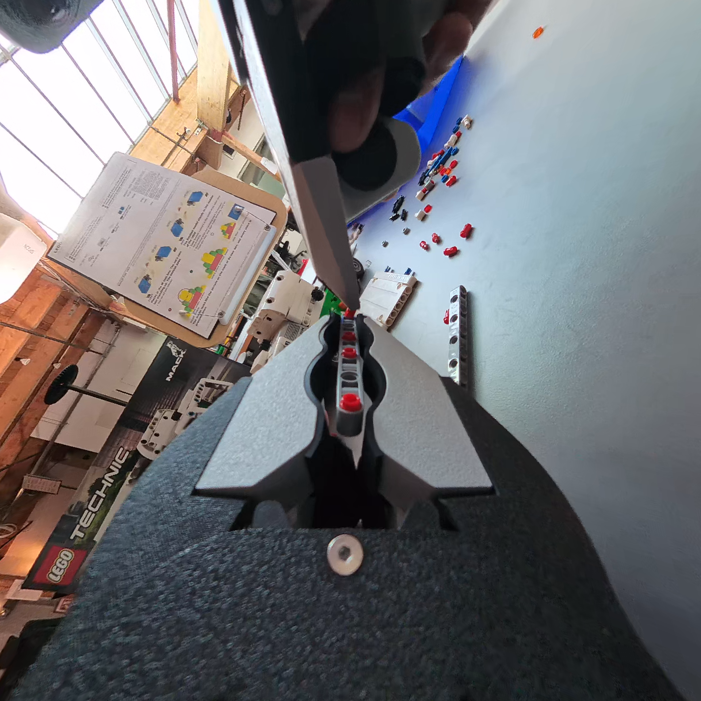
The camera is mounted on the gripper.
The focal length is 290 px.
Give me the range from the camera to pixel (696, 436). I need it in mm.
Looks like 82 mm.

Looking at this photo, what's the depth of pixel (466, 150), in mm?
Maybe 288 mm.

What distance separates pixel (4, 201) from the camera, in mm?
Looks like 2592 mm.

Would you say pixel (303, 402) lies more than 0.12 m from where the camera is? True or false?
false

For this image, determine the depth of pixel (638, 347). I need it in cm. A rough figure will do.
I'd say 10 cm.

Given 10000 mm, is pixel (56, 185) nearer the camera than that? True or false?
true

